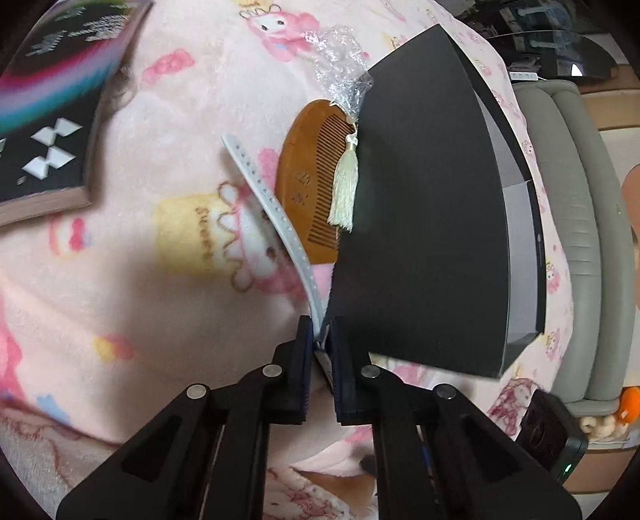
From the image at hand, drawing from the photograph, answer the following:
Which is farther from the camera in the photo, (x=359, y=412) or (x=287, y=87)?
(x=287, y=87)

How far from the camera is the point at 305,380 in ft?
0.262

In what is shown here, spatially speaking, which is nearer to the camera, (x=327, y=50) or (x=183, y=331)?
(x=183, y=331)

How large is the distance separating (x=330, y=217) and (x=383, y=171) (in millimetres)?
41

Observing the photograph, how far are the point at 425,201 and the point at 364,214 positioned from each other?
40 mm

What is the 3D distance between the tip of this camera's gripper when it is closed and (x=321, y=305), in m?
0.012

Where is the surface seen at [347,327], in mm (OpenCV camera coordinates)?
(16, 36, 129)

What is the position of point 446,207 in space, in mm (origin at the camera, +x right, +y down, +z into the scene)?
(55, -23, 94)

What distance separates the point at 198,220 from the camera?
0.097 meters

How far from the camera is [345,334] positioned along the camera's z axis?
0.106 m

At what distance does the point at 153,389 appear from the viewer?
3.12 inches

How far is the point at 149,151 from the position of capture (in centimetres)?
8.3

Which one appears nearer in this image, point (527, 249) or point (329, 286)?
point (329, 286)

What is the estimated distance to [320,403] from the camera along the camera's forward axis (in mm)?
123

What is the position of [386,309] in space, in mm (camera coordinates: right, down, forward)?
(32, 23, 112)

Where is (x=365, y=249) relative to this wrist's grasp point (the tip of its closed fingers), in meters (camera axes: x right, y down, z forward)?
(0.025, -0.041, 0.000)

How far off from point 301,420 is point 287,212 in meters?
0.094

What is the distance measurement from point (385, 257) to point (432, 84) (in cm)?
10.7

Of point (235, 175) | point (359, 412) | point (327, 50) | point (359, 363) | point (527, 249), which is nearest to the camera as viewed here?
point (359, 412)

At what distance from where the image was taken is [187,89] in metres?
0.090

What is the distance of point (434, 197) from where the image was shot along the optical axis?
100 mm

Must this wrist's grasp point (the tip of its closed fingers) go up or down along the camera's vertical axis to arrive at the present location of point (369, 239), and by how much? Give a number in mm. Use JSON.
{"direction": "up", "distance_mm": 46}

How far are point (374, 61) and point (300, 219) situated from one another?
0.588ft

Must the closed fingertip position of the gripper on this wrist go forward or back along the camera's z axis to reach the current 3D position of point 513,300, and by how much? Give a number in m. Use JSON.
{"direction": "forward", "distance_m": 0.136}

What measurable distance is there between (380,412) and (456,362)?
3.8 cm

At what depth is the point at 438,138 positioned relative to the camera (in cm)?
10.1

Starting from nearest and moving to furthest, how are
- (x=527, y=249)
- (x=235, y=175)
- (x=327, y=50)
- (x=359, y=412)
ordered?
(x=359, y=412) < (x=235, y=175) < (x=327, y=50) < (x=527, y=249)
